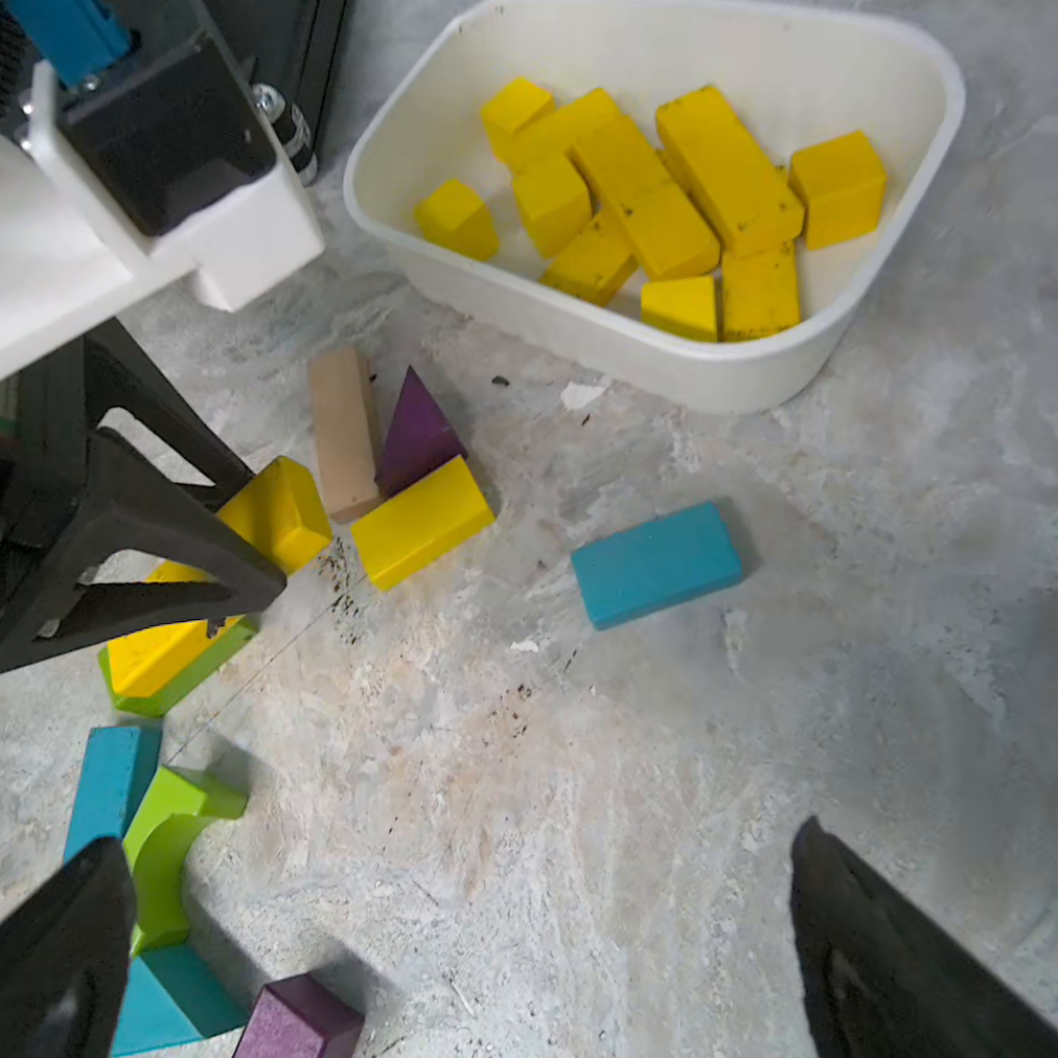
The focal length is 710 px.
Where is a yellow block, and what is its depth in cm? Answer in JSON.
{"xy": [436, 513], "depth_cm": 31.3}
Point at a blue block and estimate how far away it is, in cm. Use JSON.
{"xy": [645, 570], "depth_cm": 27.4}
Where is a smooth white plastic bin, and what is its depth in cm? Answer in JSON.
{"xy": [819, 73], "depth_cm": 30.8}
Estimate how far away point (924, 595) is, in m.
0.254
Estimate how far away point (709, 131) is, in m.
0.332
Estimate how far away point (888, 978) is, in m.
0.074
